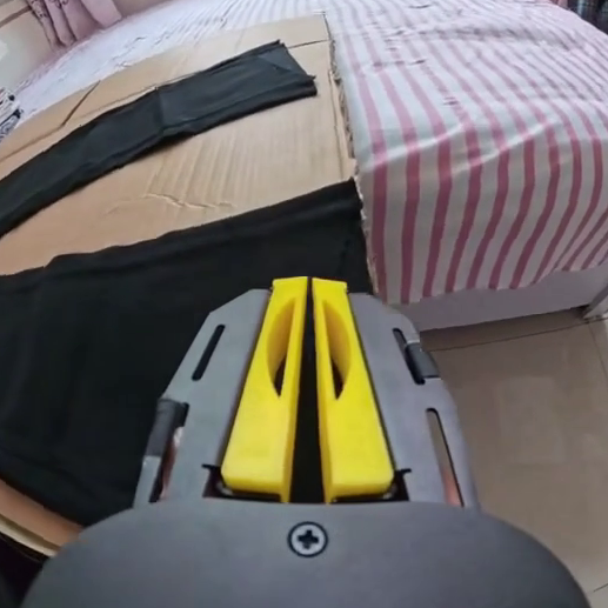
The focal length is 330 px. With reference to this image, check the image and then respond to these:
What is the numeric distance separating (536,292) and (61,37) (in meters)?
3.021

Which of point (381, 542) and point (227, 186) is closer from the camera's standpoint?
point (381, 542)

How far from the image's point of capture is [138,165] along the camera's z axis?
0.394 m

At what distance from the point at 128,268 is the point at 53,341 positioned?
4.25 inches

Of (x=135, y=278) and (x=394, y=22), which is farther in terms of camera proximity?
(x=394, y=22)

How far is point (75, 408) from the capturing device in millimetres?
237

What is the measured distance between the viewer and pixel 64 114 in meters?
0.675

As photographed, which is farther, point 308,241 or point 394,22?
point 394,22

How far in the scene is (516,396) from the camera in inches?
29.43

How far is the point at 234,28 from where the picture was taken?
679 mm

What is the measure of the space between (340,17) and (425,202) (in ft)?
2.124

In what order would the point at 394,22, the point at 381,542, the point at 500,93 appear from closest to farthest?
the point at 381,542, the point at 500,93, the point at 394,22

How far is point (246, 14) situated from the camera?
0.810m

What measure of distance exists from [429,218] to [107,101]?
76.7 cm

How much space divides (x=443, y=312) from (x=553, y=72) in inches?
23.07

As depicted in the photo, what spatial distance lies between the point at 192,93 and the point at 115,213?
0.276 metres

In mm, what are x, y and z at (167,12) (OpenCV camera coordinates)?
(-732, -1507, 1213)

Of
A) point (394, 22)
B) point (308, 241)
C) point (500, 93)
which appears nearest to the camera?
point (308, 241)

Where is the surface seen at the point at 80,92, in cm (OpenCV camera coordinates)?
(-70.0, -63.8, 74.6)

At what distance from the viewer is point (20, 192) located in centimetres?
46.3

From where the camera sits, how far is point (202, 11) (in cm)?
101.3

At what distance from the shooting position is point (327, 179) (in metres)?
0.297

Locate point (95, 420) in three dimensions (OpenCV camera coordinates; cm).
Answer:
(-17.0, 9.7, 23.1)
